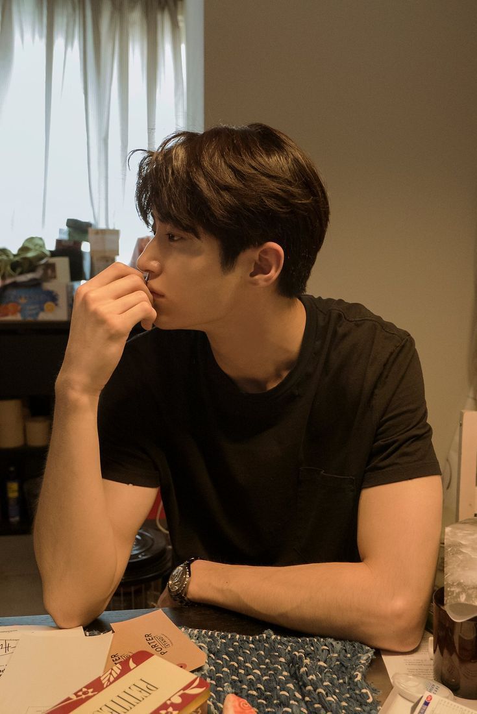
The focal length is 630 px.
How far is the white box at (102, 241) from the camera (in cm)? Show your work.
Edges: (88, 241), (119, 241)
Actual size ≈ 14.4 cm
Apparent size = 119 − 88 = 31 px
Depth = focal length × actual size / apparent size = 630 × 14.4 / 31 = 292.6 cm
